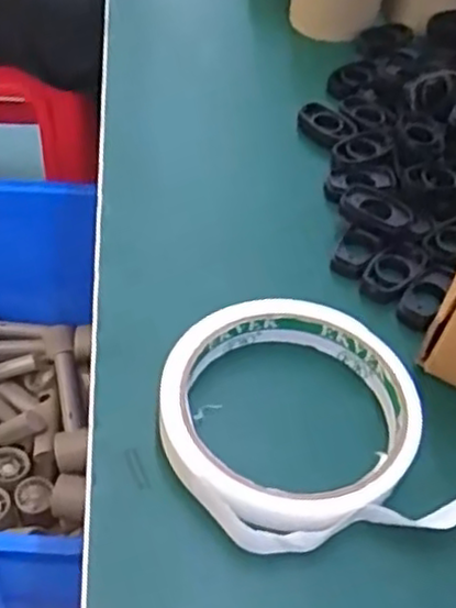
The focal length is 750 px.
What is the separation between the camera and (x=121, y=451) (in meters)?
0.27

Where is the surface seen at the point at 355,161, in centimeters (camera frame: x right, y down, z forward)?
(5.9, -6.7, 38.5)

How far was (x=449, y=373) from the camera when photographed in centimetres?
30.4

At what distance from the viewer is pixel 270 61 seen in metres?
0.48

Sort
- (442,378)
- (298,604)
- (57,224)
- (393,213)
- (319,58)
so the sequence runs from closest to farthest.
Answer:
(298,604)
(442,378)
(393,213)
(319,58)
(57,224)

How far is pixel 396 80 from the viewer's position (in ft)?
1.39

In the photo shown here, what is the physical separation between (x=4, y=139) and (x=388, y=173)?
3.698 feet

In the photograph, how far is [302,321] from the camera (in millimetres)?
304

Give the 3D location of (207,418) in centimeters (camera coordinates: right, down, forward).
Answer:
(-0.8, 4.4, 28.4)

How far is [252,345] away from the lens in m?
0.31

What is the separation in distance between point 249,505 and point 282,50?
32.1cm

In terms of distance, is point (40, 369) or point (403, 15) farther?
point (40, 369)

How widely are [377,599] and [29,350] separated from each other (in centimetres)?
83.4

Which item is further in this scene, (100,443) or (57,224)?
(57,224)

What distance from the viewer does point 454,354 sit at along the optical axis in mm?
297

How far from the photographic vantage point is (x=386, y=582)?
0.831 ft

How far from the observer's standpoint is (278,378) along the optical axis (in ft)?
1.01

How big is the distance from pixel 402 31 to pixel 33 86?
22.26 inches

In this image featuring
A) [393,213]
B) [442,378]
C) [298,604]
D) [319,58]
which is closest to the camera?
[298,604]

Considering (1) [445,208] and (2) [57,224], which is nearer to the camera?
(1) [445,208]

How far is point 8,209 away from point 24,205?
2.3cm

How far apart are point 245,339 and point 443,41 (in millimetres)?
246

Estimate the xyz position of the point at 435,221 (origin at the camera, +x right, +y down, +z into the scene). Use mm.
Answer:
(90, -35, 357)
